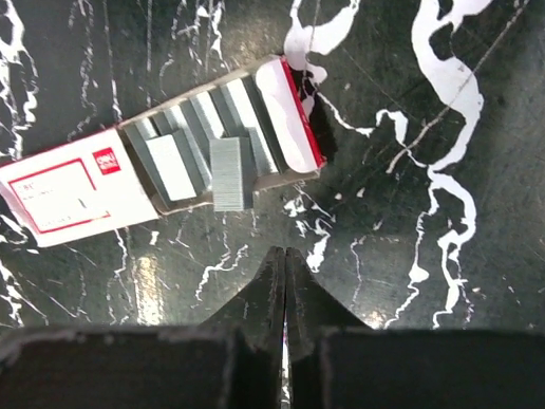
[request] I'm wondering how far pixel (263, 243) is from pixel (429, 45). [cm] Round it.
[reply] 10
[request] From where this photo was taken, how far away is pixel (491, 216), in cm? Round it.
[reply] 14
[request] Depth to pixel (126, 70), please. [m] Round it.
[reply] 0.16
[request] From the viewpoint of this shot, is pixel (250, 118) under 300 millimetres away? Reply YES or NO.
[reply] YES.
